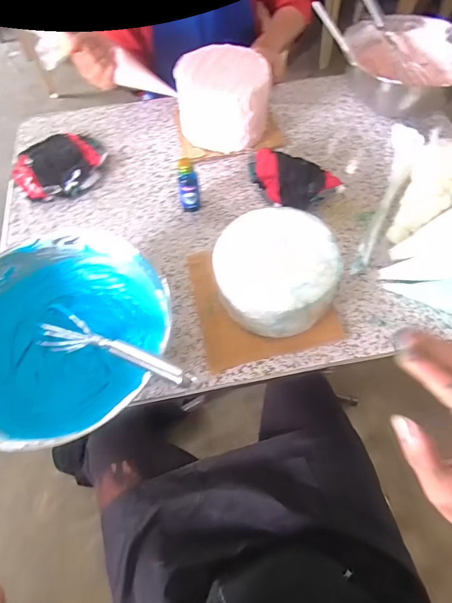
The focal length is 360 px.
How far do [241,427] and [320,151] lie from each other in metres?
0.79

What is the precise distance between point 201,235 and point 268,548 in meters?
0.45

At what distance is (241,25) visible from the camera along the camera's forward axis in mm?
744

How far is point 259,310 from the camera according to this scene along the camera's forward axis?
40.1cm

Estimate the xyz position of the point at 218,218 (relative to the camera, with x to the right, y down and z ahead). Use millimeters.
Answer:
(-12, -129, 562)

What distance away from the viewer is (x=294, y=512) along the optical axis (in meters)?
0.51

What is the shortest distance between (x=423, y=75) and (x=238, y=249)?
0.51 meters

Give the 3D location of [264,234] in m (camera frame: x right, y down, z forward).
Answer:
(0.047, -0.082, 0.442)

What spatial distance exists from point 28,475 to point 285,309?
94.2 cm

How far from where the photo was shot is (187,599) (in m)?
0.47

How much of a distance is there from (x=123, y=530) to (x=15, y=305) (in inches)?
14.00

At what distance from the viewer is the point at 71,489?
0.97 m

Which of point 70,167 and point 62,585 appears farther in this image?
point 62,585

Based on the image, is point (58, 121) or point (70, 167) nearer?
point (70, 167)

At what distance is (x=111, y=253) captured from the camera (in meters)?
0.45

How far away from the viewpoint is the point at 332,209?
0.57m

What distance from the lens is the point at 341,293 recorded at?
49.4 cm

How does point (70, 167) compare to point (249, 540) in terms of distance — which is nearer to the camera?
point (249, 540)

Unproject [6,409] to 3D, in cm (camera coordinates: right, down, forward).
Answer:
(-24.4, 12.0, 40.1)

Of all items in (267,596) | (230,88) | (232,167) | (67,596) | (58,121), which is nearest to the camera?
(267,596)

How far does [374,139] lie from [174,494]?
0.68 metres

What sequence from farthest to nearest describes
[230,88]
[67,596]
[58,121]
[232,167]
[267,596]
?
[67,596], [58,121], [232,167], [230,88], [267,596]

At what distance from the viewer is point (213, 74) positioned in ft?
1.87
